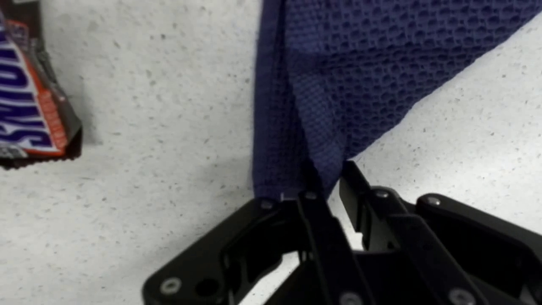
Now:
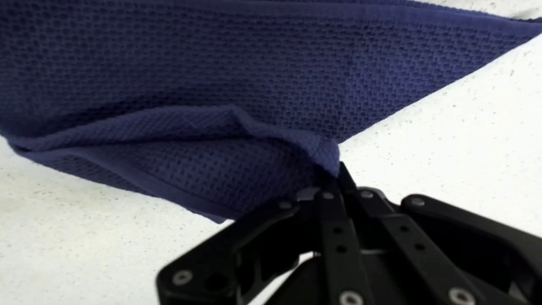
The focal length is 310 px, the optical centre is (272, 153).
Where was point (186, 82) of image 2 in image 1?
out of view
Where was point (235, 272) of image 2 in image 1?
on the gripper
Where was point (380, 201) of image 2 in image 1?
on the gripper
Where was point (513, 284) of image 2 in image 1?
on the gripper
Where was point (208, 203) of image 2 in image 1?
moved
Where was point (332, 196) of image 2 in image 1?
on the gripper
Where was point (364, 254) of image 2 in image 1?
on the gripper
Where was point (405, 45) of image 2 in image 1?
out of view
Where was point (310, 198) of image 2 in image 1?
on the gripper
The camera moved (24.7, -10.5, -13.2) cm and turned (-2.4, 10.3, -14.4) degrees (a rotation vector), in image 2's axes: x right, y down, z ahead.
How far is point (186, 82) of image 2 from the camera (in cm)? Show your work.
Same point in image 1: out of view, so can't triangulate
Depth by eye ~ 18.4 cm
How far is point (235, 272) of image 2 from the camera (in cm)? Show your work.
Same point in image 1: it moves with the camera, so can't triangulate
Depth by eye ~ 9.3 cm
